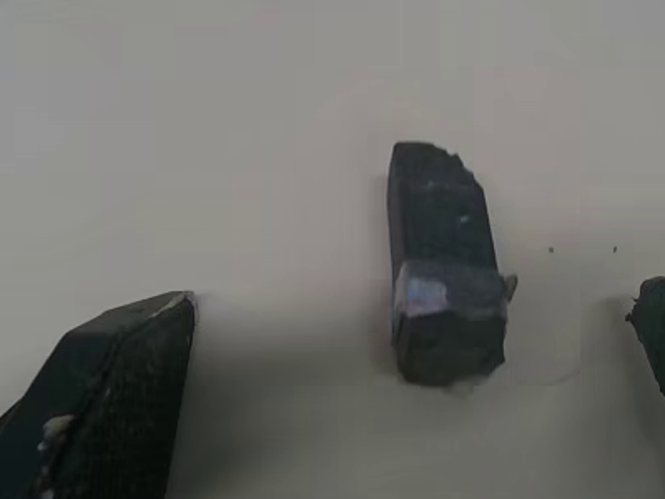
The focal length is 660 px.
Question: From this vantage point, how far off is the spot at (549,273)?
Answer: It's about 11.0 centimetres away.

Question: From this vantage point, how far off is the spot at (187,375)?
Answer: It's about 9.8 centimetres away.

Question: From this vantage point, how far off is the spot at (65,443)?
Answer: It's about 6.4 centimetres away.

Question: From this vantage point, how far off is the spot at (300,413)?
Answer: It's about 9.7 centimetres away.

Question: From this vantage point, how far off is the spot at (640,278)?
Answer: It's about 11.0 centimetres away.

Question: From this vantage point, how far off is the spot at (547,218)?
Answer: It's about 11.6 centimetres away.

